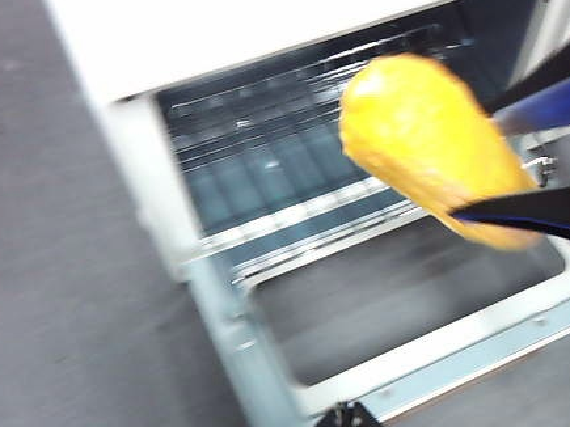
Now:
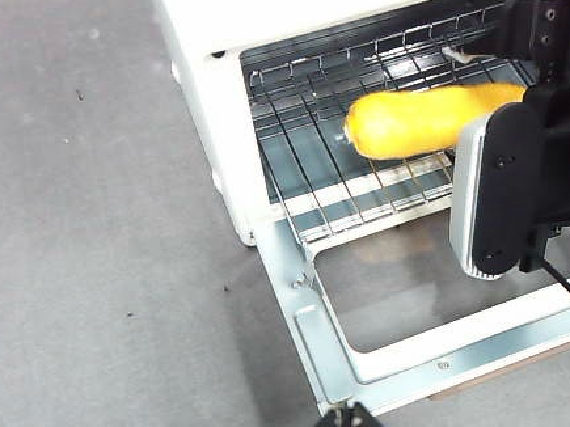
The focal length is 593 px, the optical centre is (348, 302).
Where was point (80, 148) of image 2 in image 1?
[0, 186]
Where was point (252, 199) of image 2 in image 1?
[180, 235]
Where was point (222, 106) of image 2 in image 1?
[138, 148]
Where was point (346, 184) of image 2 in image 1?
[279, 213]
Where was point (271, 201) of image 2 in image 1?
[202, 235]
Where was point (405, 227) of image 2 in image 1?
[342, 255]
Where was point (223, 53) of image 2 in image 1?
[131, 97]
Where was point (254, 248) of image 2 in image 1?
[187, 284]
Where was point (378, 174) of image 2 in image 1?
[311, 202]
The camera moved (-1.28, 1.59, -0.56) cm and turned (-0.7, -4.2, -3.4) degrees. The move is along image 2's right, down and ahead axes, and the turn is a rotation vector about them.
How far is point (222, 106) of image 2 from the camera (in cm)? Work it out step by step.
Match in image 1: (138, 148)
Lens distortion: small
Without the rotation = (138, 148) rotated by (0.7, 4.2, 3.4) degrees = (195, 133)
Shift in x = 195 - 222 = -27 px
Pixels from centre = 195 - 348 = -153 px
Depth = (focal length × move right - pixels from centre × move ahead) / shift = (593 × (-1.28) - (-153) × (-0.56)) / (-27) = (-759.04 - 85.68) / (-27) = -844.72 / (-27) = 31.3 cm
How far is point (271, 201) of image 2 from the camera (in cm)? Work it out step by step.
Match in image 1: (202, 235)
Lens distortion: small
Without the rotation = (202, 235) rotated by (0.7, 4.2, 3.4) degrees = (252, 222)
Shift in y = 222 - 201 = 21 px
Pixels from centre = 222 - 302 = -80 px
Depth = (focal length × move down - pixels from centre × move ahead) / shift = (593 × 1.59 - (-80) × (-0.56)) / 21 = (942.87 - 44.8) / 21 = 898.07 / 21 = 42.8 cm
